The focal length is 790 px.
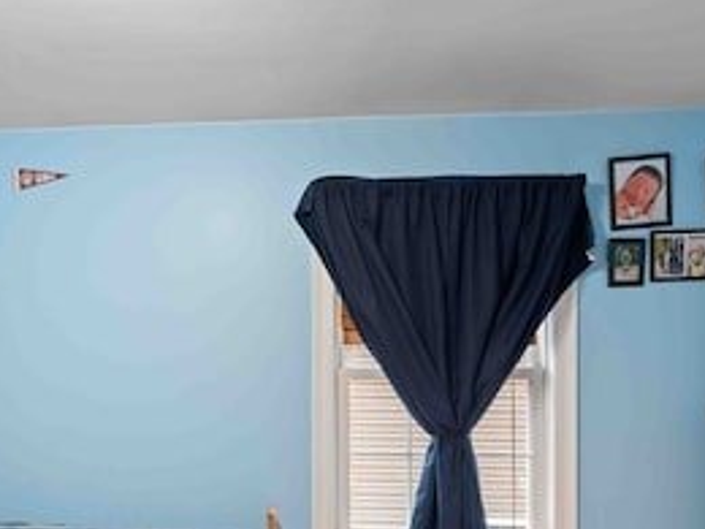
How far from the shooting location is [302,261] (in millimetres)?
3321

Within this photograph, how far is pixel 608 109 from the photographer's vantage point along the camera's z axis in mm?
3528

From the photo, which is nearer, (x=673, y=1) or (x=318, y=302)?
(x=673, y=1)

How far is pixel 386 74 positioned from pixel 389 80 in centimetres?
5

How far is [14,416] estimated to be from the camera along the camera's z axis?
3115mm

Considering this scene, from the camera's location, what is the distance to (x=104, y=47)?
2.57 m

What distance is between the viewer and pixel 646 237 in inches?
137

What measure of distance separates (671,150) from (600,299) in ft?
2.11

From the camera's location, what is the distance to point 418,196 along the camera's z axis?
3.33m

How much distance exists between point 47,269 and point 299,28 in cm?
148

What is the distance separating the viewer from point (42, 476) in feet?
10.1

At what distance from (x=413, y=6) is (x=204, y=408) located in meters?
1.68

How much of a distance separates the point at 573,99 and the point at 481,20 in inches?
34.2

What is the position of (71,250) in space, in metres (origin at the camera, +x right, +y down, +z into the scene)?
(-1.20, -0.06, 3.24)

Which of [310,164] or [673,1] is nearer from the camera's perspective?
[673,1]

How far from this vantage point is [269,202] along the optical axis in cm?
335

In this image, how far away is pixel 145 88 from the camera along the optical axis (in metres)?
2.94

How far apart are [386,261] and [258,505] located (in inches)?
44.2

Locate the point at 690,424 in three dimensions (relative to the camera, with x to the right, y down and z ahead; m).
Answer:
(1.30, 0.66, 3.40)

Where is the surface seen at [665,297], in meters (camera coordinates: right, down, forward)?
(1.20, 0.16, 3.47)

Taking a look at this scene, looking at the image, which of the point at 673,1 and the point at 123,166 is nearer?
the point at 673,1
